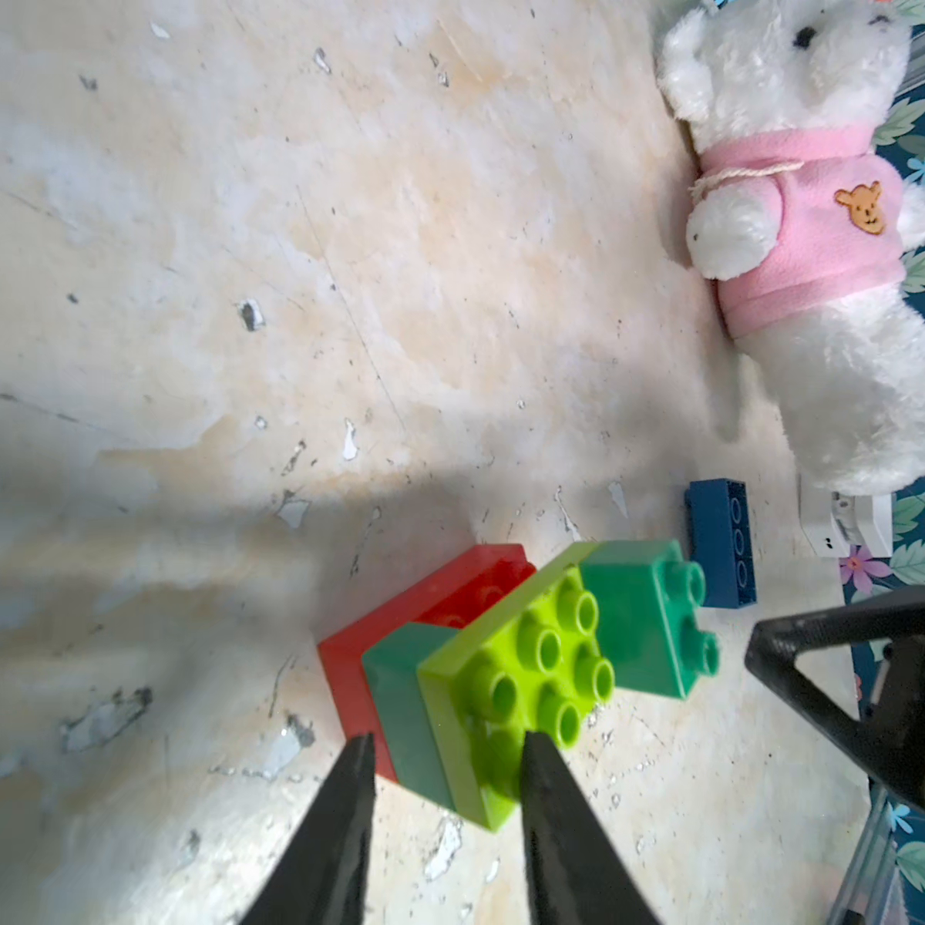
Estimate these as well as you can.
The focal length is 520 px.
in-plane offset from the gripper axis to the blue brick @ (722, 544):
right by 0.143 m / down by 0.072 m
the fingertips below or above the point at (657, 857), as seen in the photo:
above
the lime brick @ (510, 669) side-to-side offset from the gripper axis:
right by 0.011 m
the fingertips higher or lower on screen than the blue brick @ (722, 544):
lower
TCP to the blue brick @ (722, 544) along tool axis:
0.166 m
